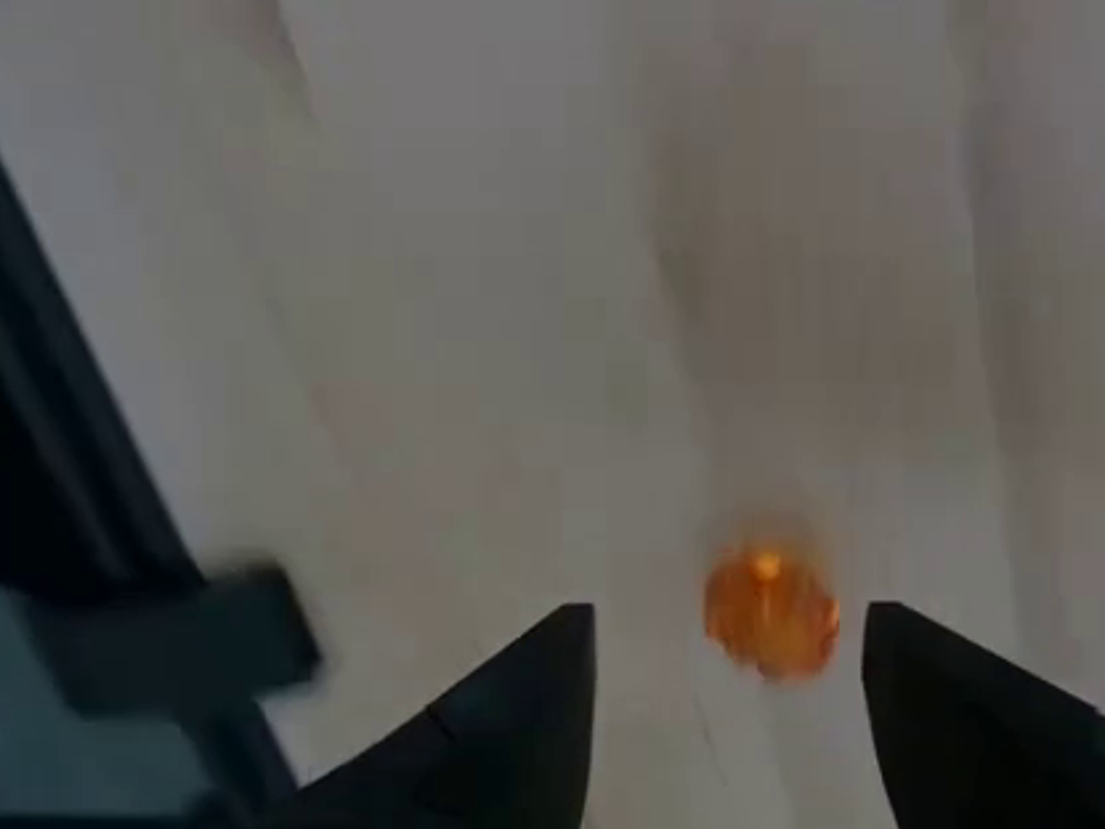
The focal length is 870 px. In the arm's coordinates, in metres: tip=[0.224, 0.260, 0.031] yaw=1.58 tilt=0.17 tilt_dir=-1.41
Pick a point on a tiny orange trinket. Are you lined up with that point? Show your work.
Tiny orange trinket: at (768, 609)
Going straight down, the gripper lands at: (762, 508)
Error right in the picture ≈ 0.002 m
Error up in the picture ≈ -0.017 m
Picture right, in the arm's axes = (cos(yaw), sin(yaw)) = (cos(1.58), sin(1.58)) = (-0.009, 1.000)
Picture up, in the arm's axes = (-sin(yaw), cos(yaw)) = (-1.000, -0.009)
Move = error right · picture right + error up · picture up = 0.002 · (-0.009, 1.000) + (-0.017) · (-1.000, -0.009) = (0.017, 0.002) m
Goal = tip + move = (0.224, 0.260) + (0.017, 0.002) = (0.241, 0.262) m
Distance to move = √(0.017² + 0.002²) = 0.017 m
Lined up (within 0.02 m)? 0.017 < 0.02, so yes
